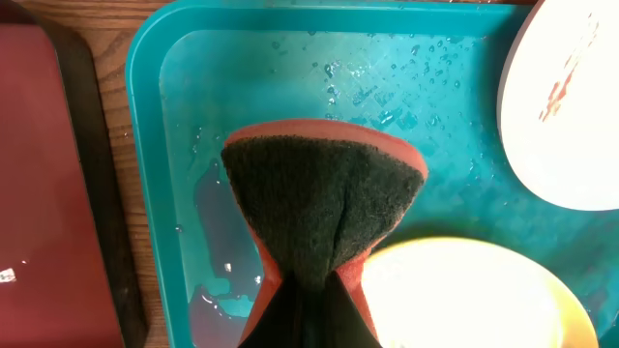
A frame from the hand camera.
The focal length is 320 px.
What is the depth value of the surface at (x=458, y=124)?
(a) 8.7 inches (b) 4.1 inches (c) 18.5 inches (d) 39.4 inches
(a) 8.7 inches
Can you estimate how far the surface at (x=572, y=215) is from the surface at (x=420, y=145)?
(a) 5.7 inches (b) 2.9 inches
(a) 5.7 inches
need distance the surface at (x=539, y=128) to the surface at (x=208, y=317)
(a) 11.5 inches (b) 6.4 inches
(a) 11.5 inches
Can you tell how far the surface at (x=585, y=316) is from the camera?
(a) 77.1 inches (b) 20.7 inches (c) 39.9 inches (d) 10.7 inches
(d) 10.7 inches
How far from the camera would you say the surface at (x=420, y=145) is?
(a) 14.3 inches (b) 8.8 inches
(b) 8.8 inches
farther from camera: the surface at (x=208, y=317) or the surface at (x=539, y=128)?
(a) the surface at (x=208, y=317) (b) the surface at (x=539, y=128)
(a) the surface at (x=208, y=317)
